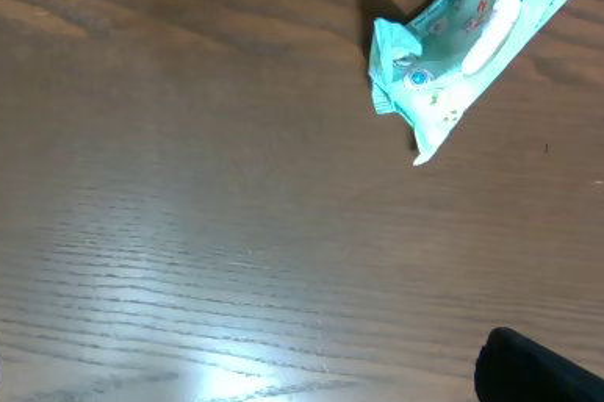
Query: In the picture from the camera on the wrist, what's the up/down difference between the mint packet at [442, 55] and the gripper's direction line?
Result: Up by 1.9 centimeters
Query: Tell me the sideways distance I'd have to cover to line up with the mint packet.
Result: Right by 9.8 centimeters
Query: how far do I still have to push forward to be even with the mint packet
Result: 16.8 centimeters
